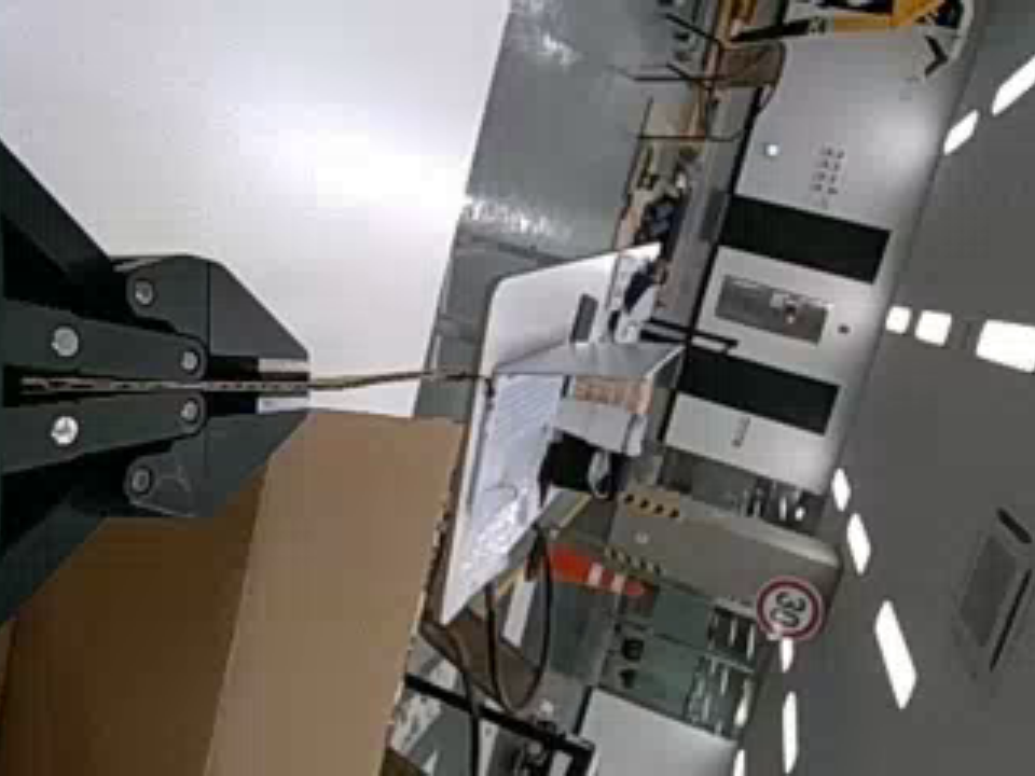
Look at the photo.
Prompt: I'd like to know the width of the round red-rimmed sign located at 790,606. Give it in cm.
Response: Around 43.3 centimeters across.

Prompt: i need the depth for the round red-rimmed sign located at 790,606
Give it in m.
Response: Approximately 4.795 meters.

